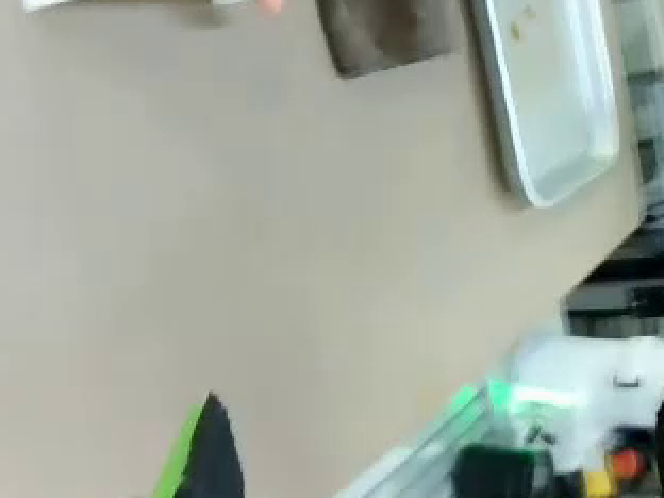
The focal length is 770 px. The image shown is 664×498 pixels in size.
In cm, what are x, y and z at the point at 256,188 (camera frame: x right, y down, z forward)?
(-4.6, -3.6, 46.7)

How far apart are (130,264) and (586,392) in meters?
0.714

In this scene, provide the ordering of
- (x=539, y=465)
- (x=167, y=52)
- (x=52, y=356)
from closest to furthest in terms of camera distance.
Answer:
(x=52, y=356) < (x=167, y=52) < (x=539, y=465)

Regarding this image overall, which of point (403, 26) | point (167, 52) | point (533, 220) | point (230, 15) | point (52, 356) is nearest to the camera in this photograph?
point (52, 356)

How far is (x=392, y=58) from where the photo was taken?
554 millimetres

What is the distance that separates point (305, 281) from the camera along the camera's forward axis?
49.9 centimetres

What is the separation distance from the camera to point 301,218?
49.7 cm

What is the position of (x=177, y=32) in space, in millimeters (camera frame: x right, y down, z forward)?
(-89, -120, 420)

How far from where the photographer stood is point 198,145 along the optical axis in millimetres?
433

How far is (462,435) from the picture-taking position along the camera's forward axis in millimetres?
902

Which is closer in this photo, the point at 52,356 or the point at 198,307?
the point at 52,356

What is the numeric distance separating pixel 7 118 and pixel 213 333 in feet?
0.554

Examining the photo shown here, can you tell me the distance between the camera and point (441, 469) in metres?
0.879

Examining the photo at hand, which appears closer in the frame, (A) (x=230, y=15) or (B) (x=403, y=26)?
(A) (x=230, y=15)

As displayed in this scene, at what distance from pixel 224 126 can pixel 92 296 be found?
133 millimetres

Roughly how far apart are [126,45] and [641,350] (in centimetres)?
77.7

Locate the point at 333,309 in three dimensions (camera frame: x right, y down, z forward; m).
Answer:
(0.000, 0.041, 0.520)

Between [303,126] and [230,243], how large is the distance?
10.1cm

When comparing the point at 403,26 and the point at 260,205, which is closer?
the point at 260,205

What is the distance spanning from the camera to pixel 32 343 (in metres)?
0.349

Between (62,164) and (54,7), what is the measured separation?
0.260 feet

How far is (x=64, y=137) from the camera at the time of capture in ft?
1.196

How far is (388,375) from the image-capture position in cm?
56.6
